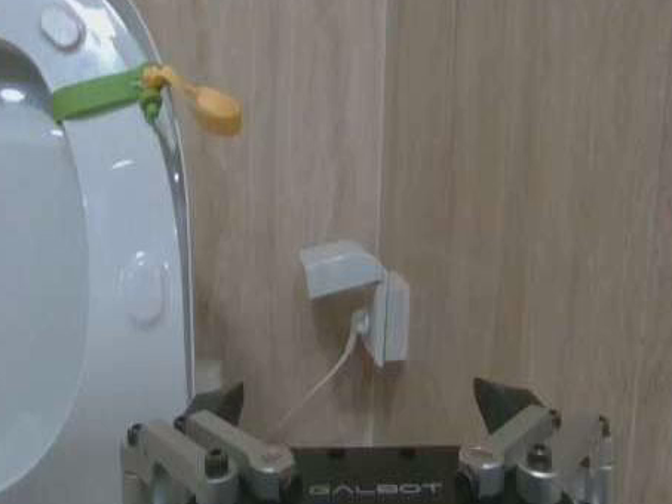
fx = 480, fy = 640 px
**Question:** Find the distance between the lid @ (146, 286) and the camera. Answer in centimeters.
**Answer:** 38.8

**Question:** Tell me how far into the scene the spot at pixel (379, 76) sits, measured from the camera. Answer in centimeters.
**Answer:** 78.0

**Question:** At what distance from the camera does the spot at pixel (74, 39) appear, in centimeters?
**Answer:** 44.4

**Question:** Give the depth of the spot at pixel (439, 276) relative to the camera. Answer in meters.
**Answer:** 0.639

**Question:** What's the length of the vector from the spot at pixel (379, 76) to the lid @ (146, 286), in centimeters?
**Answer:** 50.9

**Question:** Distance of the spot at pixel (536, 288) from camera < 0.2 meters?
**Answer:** no

